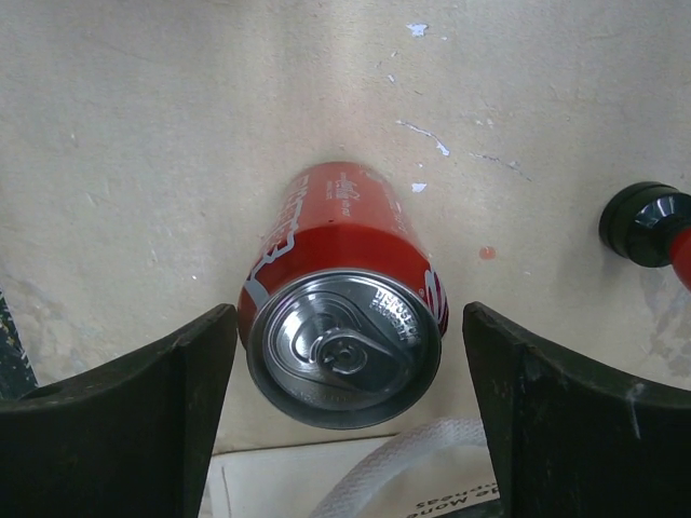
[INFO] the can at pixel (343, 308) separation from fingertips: 39 millimeters
